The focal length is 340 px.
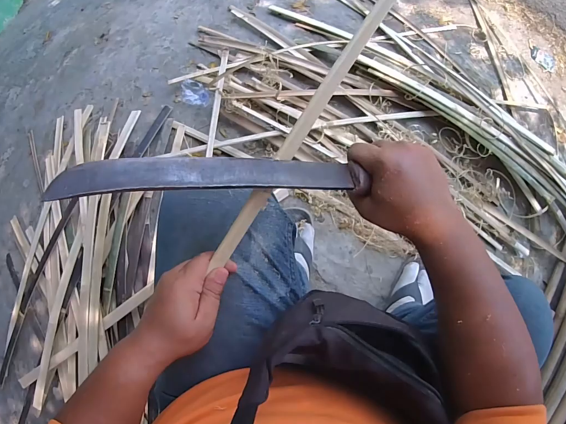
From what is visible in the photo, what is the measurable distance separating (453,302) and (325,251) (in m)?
0.493

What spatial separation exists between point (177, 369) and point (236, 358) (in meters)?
0.085

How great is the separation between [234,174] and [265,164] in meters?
0.033

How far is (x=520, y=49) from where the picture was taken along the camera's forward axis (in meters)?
0.898

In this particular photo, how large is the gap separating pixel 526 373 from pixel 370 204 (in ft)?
0.782

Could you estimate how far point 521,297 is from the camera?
0.323 m

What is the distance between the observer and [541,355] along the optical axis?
1.001 ft

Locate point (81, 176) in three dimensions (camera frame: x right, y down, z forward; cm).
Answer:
(-16.4, -3.4, 24.2)

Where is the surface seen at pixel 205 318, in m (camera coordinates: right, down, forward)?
(-0.075, 0.104, 0.314)

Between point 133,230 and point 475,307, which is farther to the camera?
point 133,230

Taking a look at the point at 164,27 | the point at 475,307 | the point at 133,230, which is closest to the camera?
the point at 475,307

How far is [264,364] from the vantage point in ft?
0.832

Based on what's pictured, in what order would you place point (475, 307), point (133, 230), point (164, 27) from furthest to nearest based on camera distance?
point (164, 27)
point (133, 230)
point (475, 307)

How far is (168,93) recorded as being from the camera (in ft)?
2.830

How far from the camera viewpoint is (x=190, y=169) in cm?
28.2

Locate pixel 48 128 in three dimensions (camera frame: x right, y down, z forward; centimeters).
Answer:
(-70.7, -27.9, 83.9)

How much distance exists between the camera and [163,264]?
370mm

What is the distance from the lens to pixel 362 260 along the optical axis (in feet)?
2.488

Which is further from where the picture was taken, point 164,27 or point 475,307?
point 164,27

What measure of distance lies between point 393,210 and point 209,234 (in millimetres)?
195

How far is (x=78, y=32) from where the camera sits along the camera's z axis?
973mm

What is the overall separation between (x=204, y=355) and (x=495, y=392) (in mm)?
327
